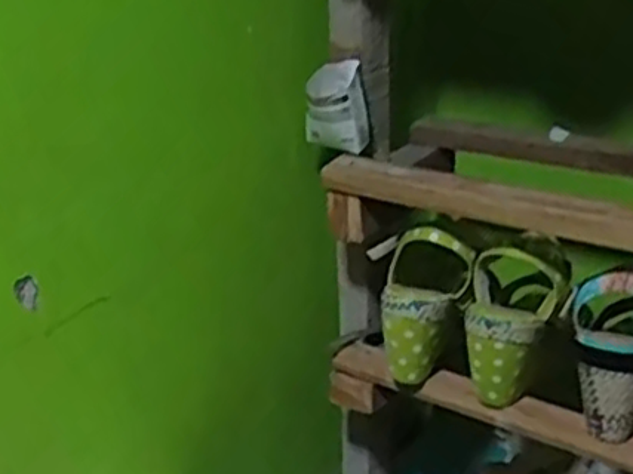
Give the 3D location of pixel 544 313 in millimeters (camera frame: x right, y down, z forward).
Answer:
(196, 66, 772)

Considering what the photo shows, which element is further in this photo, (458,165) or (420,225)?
(458,165)

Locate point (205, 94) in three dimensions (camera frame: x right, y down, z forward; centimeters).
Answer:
(-9.9, -12.8, 79.3)

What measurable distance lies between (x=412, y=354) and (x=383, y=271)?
0.10 metres

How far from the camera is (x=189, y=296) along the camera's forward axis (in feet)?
2.73

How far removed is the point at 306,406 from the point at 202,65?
39.4cm

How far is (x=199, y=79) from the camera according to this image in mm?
786

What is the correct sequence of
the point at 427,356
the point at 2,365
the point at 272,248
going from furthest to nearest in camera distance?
1. the point at 272,248
2. the point at 427,356
3. the point at 2,365

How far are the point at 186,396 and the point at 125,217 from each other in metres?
0.19

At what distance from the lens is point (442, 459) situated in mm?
1167

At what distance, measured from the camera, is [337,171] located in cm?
80.9

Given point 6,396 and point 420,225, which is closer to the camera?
point 6,396

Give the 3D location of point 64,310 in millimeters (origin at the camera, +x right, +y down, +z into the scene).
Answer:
(-198, 58, 694)

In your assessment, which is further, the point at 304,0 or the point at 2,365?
the point at 304,0

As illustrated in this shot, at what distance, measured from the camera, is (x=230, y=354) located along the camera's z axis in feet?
2.89

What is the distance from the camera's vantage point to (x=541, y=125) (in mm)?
890

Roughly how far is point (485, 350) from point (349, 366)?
16.3 centimetres

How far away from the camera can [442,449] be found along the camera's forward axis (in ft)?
3.81

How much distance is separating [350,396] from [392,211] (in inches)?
7.64

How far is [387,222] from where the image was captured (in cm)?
82.2

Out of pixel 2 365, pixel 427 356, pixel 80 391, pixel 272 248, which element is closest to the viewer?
pixel 2 365

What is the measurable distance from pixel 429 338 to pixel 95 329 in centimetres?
28.9

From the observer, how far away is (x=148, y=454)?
31.97 inches
